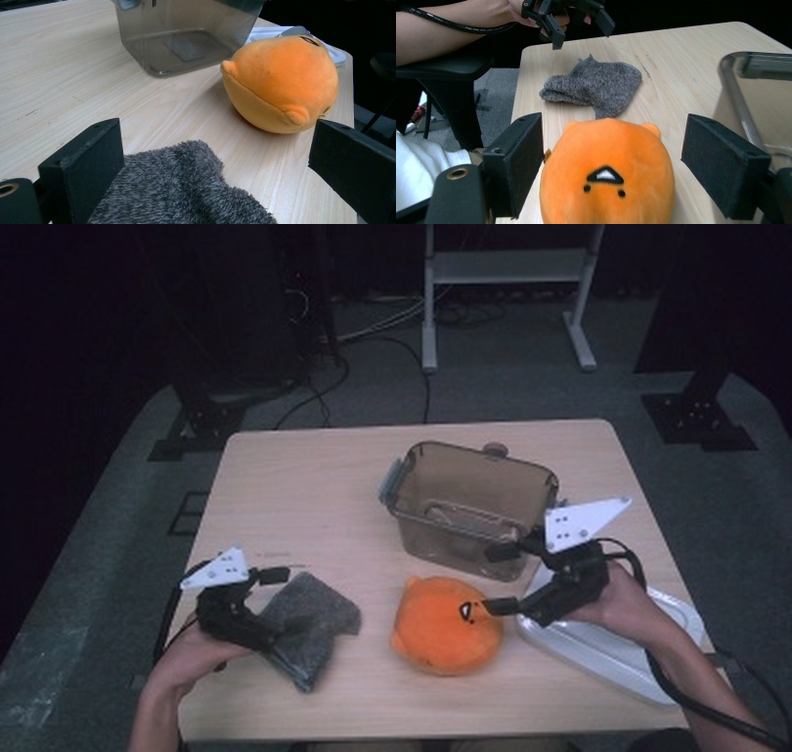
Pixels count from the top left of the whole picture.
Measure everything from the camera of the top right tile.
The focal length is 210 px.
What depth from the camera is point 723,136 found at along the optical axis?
0.252ft

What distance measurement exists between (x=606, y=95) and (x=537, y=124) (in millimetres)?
255

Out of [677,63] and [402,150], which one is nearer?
[402,150]

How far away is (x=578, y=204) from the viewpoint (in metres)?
0.158

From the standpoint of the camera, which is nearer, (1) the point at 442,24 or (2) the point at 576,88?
(2) the point at 576,88

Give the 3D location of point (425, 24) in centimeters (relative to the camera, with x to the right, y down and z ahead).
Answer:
(-29.1, -15.1, 36.2)

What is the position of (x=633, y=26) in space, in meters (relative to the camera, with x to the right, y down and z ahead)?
(0.202, -0.434, 1.067)

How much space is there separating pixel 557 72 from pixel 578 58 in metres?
0.067

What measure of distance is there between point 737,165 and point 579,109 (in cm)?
30.6

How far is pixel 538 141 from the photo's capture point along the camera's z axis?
9.3 cm

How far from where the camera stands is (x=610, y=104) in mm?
333

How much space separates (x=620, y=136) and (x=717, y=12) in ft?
4.279

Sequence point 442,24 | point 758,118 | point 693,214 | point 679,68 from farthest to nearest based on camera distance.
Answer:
point 679,68
point 442,24
point 758,118
point 693,214

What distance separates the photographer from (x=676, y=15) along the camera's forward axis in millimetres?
1101

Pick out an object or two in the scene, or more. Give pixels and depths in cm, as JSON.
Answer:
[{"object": "plush", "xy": [607, 181], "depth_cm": 16.2}]

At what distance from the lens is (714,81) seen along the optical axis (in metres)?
0.405

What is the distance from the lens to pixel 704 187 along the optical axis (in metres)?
0.087

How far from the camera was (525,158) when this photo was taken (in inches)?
3.07
